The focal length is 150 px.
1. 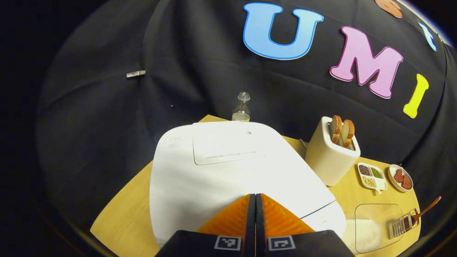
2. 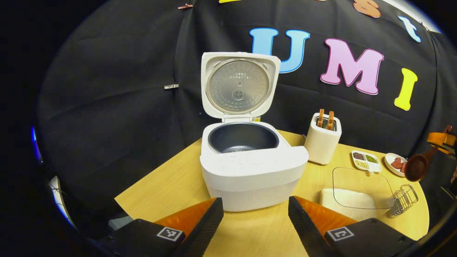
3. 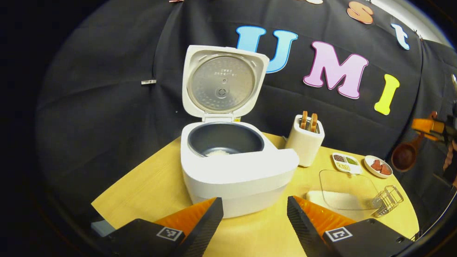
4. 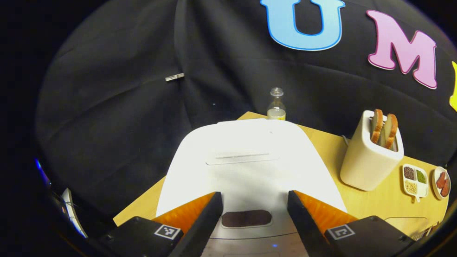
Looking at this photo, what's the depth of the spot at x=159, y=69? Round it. 67 centimetres or so.
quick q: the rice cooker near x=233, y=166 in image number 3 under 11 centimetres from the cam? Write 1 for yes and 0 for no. 0
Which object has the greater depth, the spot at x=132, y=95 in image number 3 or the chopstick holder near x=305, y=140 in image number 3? That would be the spot at x=132, y=95 in image number 3.
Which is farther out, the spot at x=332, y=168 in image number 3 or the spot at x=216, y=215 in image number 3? The spot at x=332, y=168 in image number 3, it's more distant.
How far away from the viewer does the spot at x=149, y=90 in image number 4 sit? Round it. About 68 centimetres from the camera.
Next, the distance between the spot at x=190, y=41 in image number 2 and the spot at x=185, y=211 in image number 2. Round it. It's about 104 centimetres.
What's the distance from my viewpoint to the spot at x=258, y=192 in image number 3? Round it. 23 centimetres or so.
